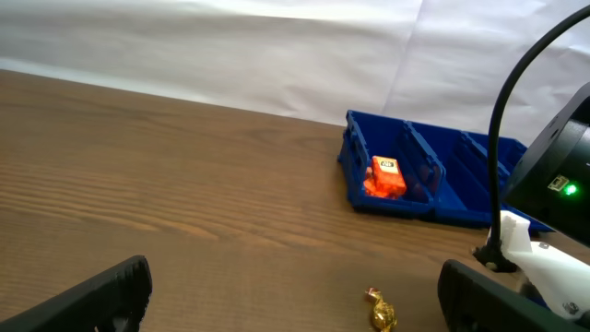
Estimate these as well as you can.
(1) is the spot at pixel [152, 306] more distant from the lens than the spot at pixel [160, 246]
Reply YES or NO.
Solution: NO
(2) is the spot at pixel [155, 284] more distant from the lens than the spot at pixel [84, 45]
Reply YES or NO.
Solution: NO
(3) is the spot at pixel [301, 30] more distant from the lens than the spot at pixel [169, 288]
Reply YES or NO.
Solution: YES
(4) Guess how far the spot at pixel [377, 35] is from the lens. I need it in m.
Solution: Depth: 0.530 m.
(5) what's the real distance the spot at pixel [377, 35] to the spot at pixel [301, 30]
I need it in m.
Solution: Looks like 0.135 m.
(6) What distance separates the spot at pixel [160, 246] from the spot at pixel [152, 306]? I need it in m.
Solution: I get 0.065 m.
